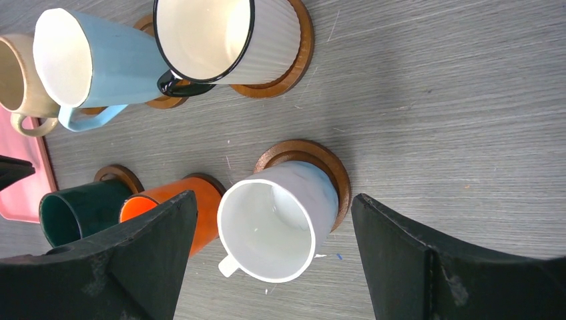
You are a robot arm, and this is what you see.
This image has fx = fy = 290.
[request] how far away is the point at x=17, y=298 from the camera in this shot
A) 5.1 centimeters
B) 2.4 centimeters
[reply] A) 5.1 centimeters
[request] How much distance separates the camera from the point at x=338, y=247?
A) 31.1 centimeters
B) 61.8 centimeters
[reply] A) 31.1 centimeters
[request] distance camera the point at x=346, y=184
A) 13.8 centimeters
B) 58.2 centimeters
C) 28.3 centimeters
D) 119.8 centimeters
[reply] C) 28.3 centimeters
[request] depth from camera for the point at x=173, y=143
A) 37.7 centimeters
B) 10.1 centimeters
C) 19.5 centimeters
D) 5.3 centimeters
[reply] A) 37.7 centimeters
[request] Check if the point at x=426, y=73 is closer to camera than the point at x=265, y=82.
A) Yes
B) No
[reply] A) Yes
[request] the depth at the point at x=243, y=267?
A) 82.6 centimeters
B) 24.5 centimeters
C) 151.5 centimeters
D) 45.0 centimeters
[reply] B) 24.5 centimeters
